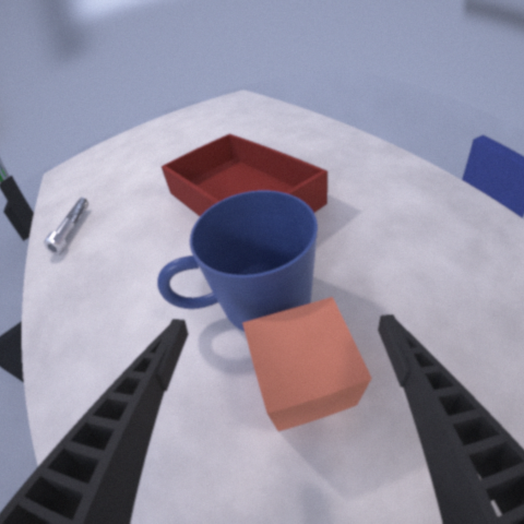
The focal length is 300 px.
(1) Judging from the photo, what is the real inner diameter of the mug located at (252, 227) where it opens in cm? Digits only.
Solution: 8.3
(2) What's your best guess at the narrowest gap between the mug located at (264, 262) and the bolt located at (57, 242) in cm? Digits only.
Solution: 22.4
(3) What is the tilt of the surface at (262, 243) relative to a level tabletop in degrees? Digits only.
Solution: 86
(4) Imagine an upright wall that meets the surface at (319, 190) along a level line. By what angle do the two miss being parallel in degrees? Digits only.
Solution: 0
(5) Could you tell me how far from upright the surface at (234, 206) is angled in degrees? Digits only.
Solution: 3
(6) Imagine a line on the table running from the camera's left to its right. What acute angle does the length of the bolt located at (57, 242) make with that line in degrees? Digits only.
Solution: 86
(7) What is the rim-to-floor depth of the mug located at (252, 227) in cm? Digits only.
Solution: 7.6
